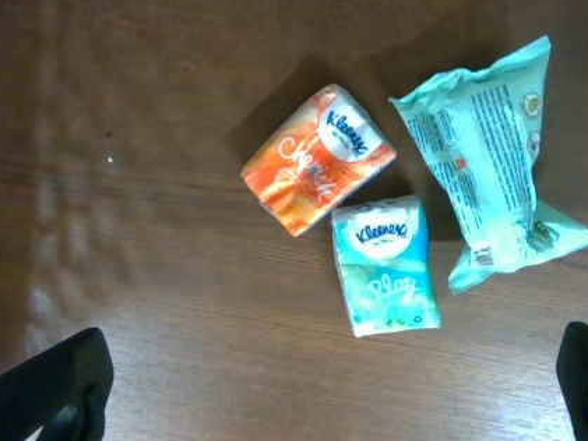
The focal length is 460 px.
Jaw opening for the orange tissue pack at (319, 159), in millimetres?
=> 53
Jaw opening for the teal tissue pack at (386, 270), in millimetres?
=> 51
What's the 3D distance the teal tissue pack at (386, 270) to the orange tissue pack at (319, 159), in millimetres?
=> 72
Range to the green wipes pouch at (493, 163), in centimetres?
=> 22.3
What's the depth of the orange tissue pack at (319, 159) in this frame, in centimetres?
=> 25.1
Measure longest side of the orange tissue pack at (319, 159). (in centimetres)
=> 7.8
